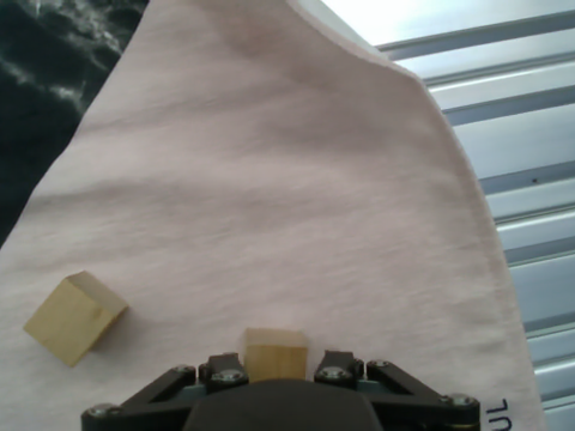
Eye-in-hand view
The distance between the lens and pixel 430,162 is 0.276 meters.
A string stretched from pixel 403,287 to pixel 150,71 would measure 0.172 meters.
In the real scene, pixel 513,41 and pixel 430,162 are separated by 0.083 meters, point to point.
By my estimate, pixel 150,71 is 0.277 meters from the camera.
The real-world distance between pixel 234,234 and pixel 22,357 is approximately 0.123 meters.
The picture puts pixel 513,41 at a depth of 0.289 meters.
